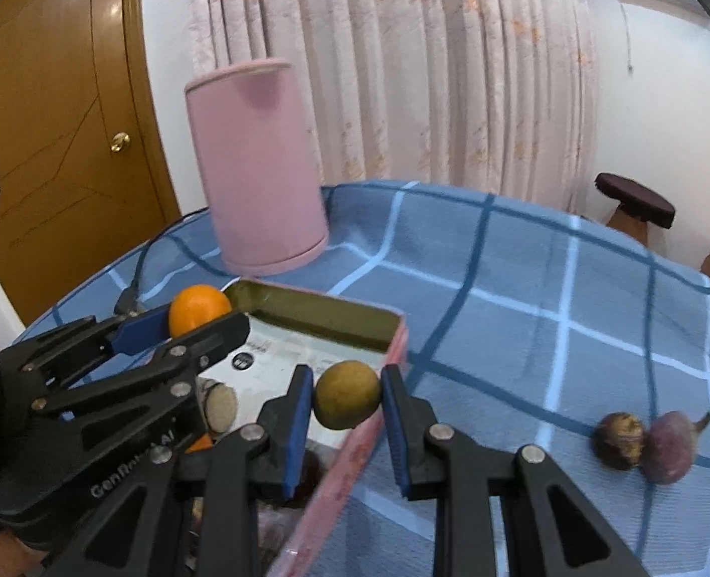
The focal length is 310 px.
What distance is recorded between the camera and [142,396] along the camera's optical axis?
0.239 ft

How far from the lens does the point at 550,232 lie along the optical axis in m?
0.273

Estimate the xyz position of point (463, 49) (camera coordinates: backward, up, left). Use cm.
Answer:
(-90.8, 97.1, -44.7)

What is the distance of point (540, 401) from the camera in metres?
0.178

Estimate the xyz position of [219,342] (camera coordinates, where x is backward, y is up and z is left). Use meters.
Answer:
(-0.123, -0.023, 0.059)

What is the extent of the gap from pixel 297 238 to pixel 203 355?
0.230 meters

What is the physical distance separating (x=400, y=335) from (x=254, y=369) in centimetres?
11.8

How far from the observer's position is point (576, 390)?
0.583 feet

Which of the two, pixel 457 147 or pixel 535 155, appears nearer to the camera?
pixel 457 147

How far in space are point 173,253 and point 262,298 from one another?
0.686ft

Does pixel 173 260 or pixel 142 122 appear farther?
pixel 142 122

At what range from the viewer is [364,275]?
31.4 cm

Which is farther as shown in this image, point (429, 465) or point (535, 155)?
point (535, 155)

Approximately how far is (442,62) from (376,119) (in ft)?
1.293

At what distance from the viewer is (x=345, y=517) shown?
0.133m

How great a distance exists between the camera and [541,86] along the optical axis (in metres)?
1.201

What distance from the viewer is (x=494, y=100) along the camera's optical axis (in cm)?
107.2

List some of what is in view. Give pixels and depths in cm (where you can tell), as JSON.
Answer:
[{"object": "stool", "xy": [634, 202]}, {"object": "yellow-green lemon", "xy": [348, 400], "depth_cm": 10.6}, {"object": "wooden door", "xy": [52, 129]}, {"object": "blue checked cloth", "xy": [529, 305], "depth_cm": 25.7}]
